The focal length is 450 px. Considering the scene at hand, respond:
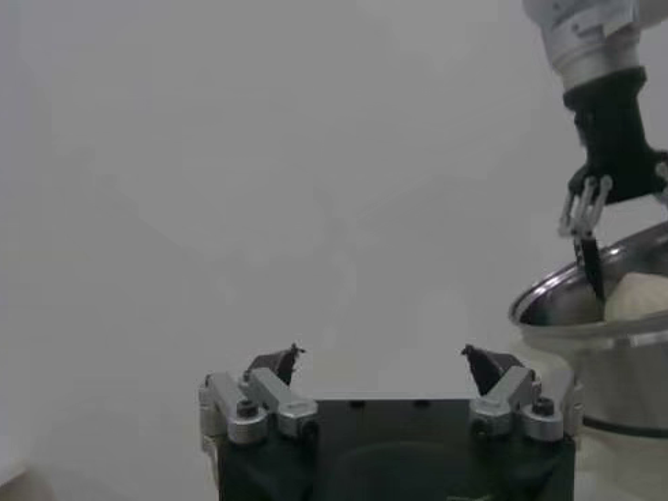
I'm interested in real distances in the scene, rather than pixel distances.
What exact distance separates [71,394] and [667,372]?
655 millimetres

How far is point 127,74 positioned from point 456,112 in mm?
418

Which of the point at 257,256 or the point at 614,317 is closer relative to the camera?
the point at 614,317

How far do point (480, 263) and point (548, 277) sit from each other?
5.78 inches

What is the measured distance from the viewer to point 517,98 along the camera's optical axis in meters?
0.58

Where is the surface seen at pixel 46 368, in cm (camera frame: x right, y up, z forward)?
(-37.5, -15.4, 60.1)

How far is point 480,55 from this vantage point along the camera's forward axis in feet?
1.87

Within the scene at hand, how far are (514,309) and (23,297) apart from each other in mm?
597

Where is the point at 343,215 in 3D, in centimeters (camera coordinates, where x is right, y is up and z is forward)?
(1.3, 4.5, 58.4)

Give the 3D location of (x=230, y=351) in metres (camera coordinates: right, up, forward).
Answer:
(-0.136, -0.134, 0.597)

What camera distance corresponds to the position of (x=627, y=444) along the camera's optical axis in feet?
0.85

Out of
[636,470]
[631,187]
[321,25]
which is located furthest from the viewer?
[321,25]

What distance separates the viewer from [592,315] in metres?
0.45

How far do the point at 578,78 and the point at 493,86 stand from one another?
19.8 centimetres

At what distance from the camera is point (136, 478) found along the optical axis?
1.992ft

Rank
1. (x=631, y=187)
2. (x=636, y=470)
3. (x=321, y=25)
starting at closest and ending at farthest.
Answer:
1. (x=636, y=470)
2. (x=631, y=187)
3. (x=321, y=25)

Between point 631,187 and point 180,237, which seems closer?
point 631,187

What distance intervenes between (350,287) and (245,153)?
0.717 ft

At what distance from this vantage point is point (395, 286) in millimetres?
591

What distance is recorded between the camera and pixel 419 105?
57.5cm

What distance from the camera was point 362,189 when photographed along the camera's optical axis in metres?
0.58

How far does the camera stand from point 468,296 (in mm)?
595

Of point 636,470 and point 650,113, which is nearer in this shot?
point 636,470
